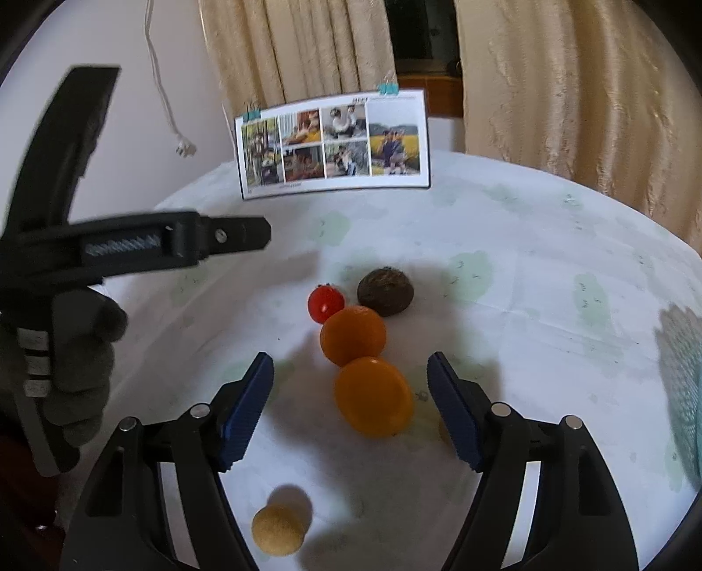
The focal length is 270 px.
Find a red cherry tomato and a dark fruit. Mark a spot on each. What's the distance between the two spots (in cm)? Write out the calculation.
Red cherry tomato: pixel (325, 300), depth ≈ 18.3 cm
Dark fruit: pixel (386, 290), depth ≈ 18.4 cm
Difference across the image ≈ 4.2 cm
Depth difference = 18.4 - 18.3 = 0.1 cm
Total distance = √(difference across the image² + depth difference²) = √(4.2² + 0.1²) = 4.2 cm
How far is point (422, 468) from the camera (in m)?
0.11
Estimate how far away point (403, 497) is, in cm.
10.2
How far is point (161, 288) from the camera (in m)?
0.26
